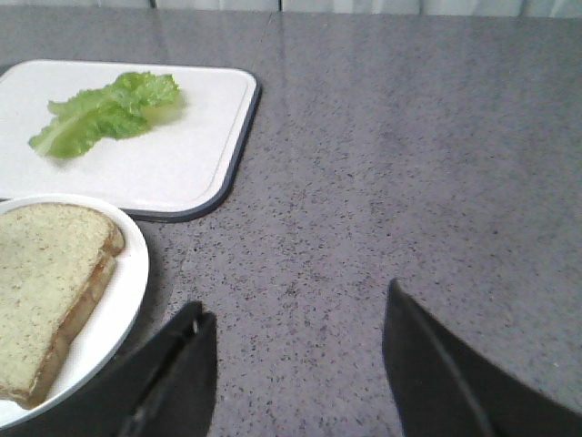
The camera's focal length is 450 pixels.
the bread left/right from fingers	left by 0.17m
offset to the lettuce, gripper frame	left by 0.18m, then up by 0.00m, then forward by 0.35m
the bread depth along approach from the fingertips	0.19m
